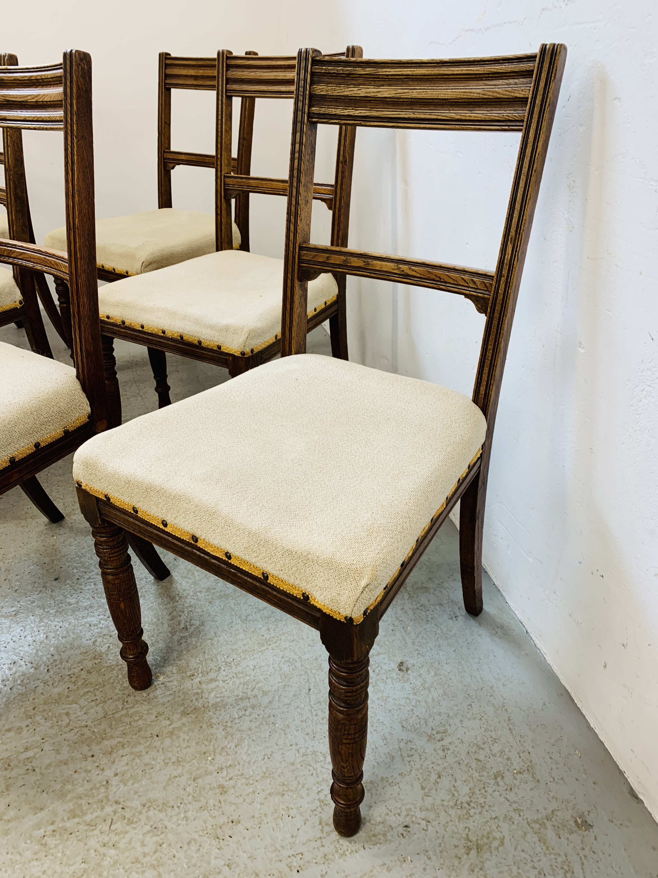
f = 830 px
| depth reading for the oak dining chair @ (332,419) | 108.7 centimetres. |
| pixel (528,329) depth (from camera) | 120.8 centimetres. |
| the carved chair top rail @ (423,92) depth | 112.8 centimetres. |
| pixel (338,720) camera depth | 94.8 centimetres. |
